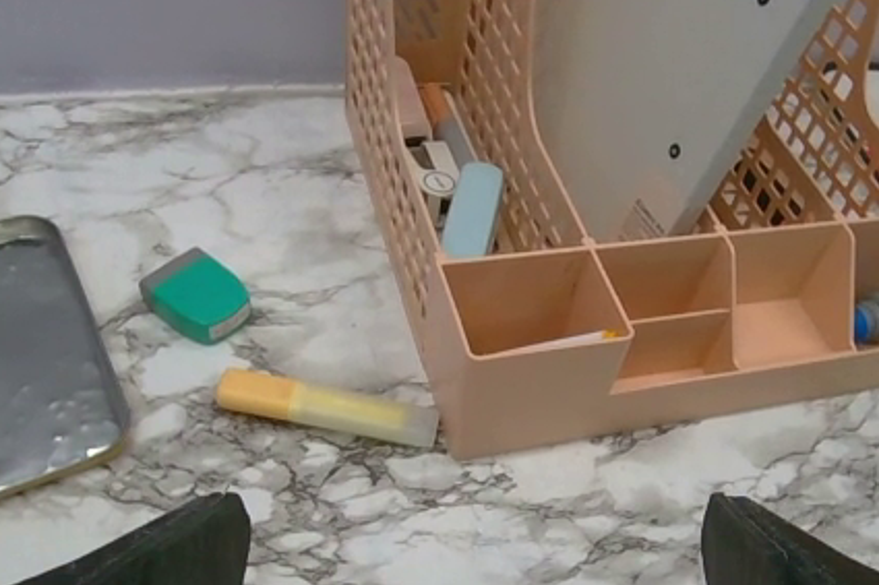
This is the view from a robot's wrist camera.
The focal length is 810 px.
Q1. If a plan requires the teal eraser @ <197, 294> to be left of the gripper in the camera view, is that requirement met?
A1. Yes

Q2. Suppose the photo fades out column by column, beginning on the left. Is the teal eraser gone before the middle of the picture?
A2. Yes

Q3. If the camera had to face the peach organizer @ <731, 315> squarely, which way would it rotate, right or left?
A3. Right

